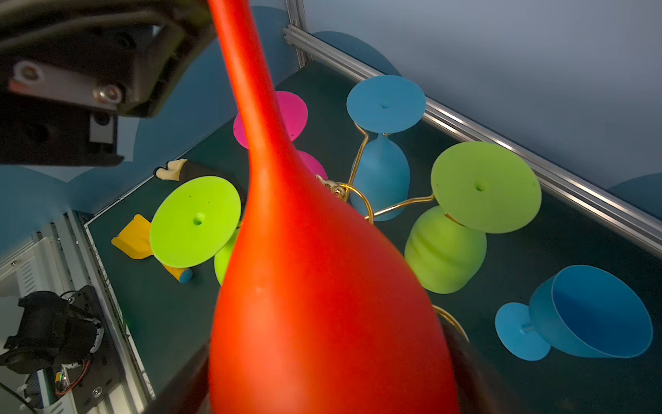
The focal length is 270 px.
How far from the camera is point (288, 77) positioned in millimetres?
781

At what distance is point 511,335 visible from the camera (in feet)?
1.387

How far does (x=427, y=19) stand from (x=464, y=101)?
16.7cm

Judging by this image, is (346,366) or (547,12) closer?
(346,366)

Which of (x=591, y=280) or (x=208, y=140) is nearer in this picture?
(x=591, y=280)

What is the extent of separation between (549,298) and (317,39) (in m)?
0.729

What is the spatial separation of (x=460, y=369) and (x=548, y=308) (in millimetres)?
310

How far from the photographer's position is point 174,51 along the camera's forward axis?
94mm

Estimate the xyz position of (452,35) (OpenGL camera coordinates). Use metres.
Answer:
(0.220, 0.291, -0.466)

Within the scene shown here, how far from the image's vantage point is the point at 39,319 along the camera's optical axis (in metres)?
0.379

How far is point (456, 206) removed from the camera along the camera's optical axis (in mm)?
201

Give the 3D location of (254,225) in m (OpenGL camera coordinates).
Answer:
(-0.018, -0.004, -0.064)

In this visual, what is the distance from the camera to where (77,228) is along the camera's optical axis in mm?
615

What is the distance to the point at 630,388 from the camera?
0.383m

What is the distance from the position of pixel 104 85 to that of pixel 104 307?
58.9 cm

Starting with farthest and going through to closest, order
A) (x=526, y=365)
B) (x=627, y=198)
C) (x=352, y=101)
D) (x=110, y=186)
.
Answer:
(x=110, y=186) > (x=627, y=198) > (x=526, y=365) > (x=352, y=101)

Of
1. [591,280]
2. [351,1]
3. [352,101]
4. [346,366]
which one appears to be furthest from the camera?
[351,1]

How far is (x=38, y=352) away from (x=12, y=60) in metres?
0.503

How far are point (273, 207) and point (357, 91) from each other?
9.45 inches

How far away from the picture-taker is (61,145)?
95mm

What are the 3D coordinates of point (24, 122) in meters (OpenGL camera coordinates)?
(-0.099, 0.025, -0.084)

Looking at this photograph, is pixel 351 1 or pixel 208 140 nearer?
pixel 351 1

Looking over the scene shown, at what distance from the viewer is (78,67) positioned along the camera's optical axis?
0.082 meters
